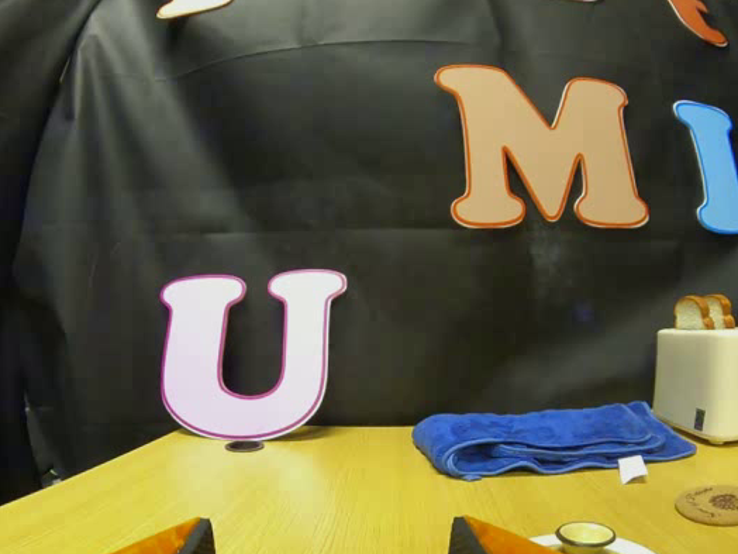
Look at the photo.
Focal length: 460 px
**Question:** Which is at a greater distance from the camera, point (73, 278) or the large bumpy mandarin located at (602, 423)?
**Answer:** Not in this picture.

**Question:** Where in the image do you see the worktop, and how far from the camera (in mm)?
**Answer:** (307, 519), 328 mm

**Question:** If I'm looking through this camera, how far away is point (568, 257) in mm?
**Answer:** 744

